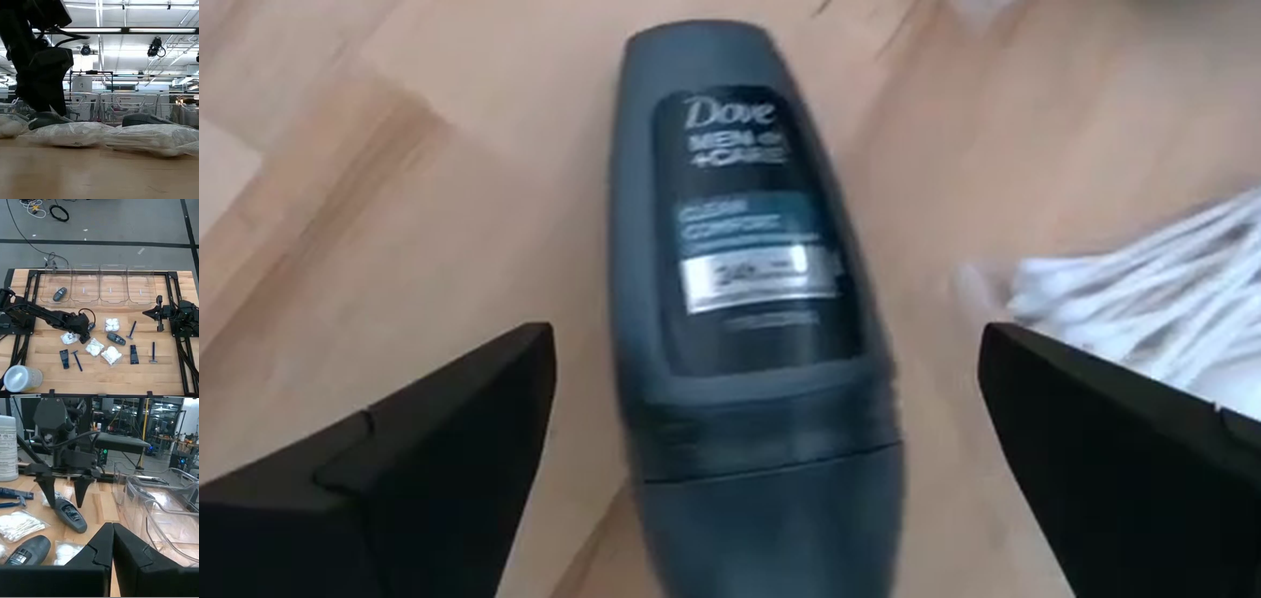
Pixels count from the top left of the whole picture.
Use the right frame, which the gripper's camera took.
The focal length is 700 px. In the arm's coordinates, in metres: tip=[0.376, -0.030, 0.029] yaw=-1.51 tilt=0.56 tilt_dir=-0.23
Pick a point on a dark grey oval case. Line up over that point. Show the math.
Dark grey oval case: pixel (757, 295)
Spot straight below the gripper: (774, 359)
Gap right in the picture ≈ -0.004 m
Gap up in the picture ≈ 0.009 m
Picture right, in the arm's axes = (cos(yaw), sin(yaw)) = (cos(-1.51), sin(-1.51)) = (0.061, -0.998)
Picture up, in the arm's axes = (-sin(yaw), cos(yaw)) = (0.998, 0.061)
Move = gap right × picture right + gap up × picture up = -0.004 × (0.061, -0.998) + 0.009 × (0.998, 0.061) = (0.009, 0.005) m
Goal = tip + move = (0.376, -0.030) + (0.009, 0.005) = (0.385, -0.025) m
Length of the move = √(0.009² + 0.005²) = 0.010 m
Lined up to begin with (within 0.02 m)? 0.010 < 0.02, so yes
